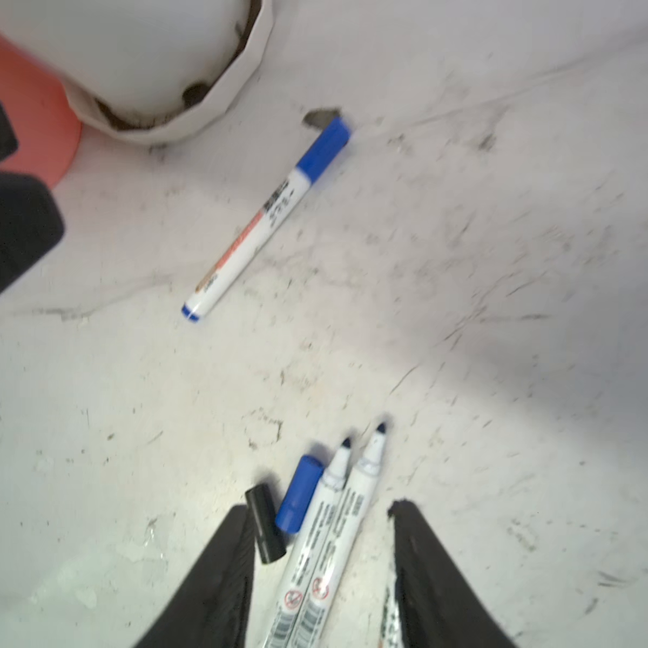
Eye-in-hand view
The separation between the fingertips and the black pen cap at [257, 495] measures one hundred eleven millimetres.
The approach-axis offset between the TCP and the blue pen cap at [308, 471] is seventy-two millimetres.
The sideways correction needed to align the end effector with the blue pen cap at [308, 471] is six millimetres to the left.
